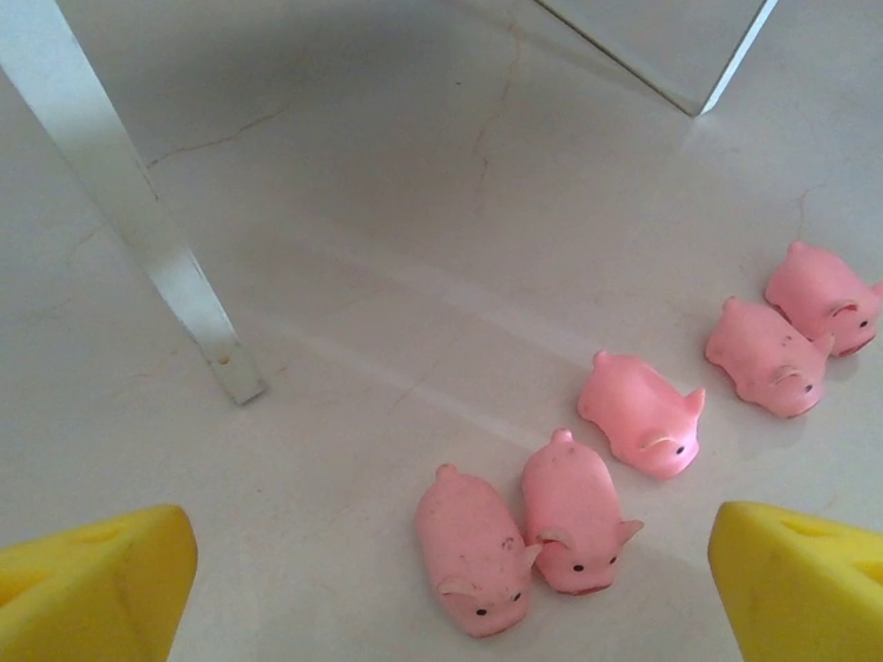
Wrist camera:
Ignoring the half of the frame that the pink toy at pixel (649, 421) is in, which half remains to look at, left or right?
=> left
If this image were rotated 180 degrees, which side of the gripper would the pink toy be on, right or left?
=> left
